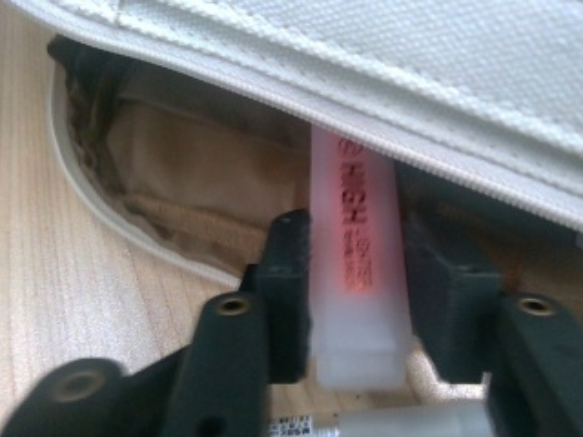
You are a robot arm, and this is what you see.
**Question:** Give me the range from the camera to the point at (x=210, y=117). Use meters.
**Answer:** 0.142 meters

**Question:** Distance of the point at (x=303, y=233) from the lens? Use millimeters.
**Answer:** 84 millimeters

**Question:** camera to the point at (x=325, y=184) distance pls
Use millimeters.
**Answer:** 94 millimeters

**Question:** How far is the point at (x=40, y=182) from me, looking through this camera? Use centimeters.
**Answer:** 14.6 centimeters

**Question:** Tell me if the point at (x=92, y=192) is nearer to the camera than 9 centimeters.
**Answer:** nope

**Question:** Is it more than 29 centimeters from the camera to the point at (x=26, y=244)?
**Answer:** nope

